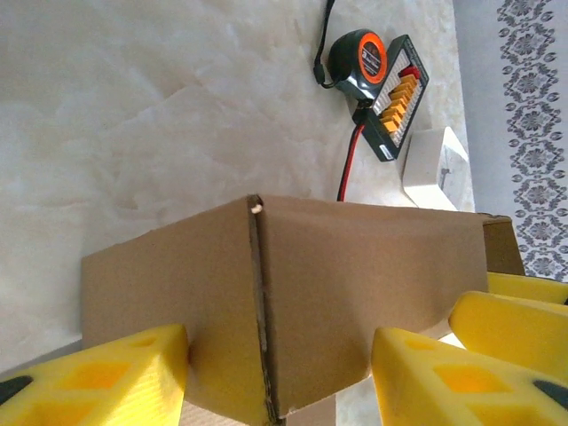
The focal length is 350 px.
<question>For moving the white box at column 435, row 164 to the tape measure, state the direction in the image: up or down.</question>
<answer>up</answer>
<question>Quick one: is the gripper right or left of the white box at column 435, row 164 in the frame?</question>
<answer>left</answer>
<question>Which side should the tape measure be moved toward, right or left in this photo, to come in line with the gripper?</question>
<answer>left</answer>
